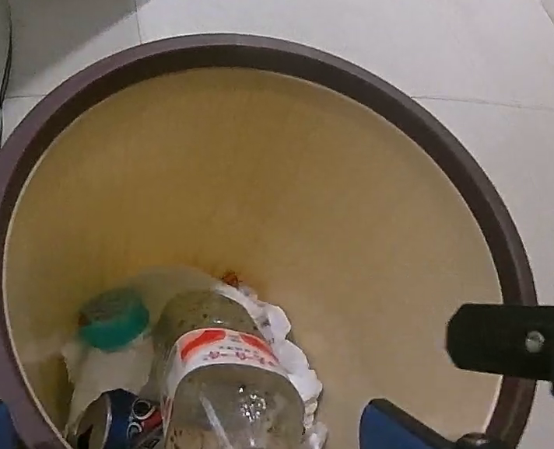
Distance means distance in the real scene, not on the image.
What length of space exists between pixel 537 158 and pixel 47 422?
1.154 m

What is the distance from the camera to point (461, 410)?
26.4cm

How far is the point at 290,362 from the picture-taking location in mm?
435

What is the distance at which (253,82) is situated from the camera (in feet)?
0.961

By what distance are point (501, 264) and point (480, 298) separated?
21 millimetres

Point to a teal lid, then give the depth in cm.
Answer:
(113, 318), 37.9 cm

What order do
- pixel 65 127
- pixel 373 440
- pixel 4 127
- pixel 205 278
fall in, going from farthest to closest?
pixel 4 127, pixel 205 278, pixel 65 127, pixel 373 440

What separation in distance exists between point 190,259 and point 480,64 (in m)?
1.032

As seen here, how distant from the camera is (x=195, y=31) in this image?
3.278ft

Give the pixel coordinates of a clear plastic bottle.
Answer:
(226,395)

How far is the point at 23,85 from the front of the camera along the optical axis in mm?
842

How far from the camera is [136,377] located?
0.367m

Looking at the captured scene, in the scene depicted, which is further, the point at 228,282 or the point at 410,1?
the point at 410,1

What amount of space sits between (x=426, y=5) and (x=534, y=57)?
0.312 m

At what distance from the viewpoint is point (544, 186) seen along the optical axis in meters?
1.085

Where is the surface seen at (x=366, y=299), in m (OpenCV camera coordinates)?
(0.058, 0.048, 0.373)

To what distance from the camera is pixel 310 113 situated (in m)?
0.312

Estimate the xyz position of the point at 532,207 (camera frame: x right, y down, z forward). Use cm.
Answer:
(49.4, -4.1, 104.5)

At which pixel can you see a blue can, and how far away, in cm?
(121, 422), 34.6 cm

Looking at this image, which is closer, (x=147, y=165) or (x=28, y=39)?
(x=147, y=165)
